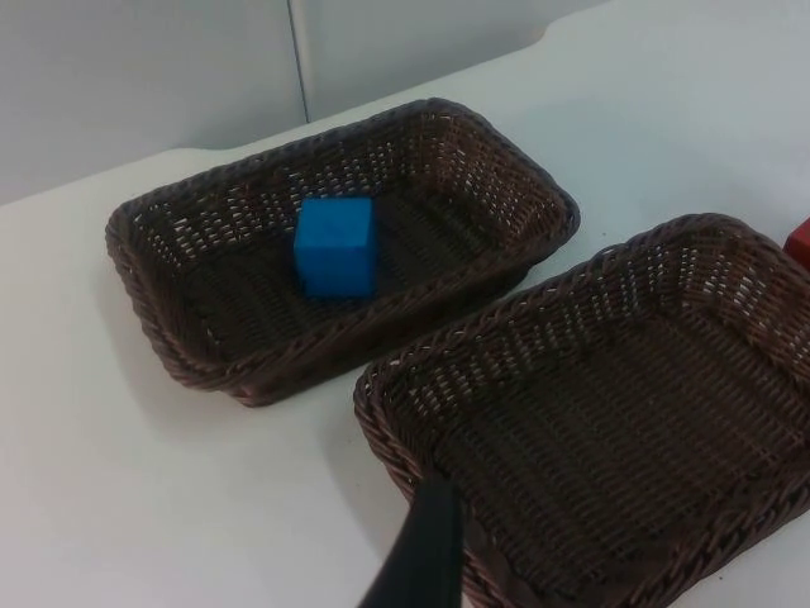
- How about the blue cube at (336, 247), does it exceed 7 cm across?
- Nope.
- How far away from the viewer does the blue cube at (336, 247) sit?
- 51.3 cm.
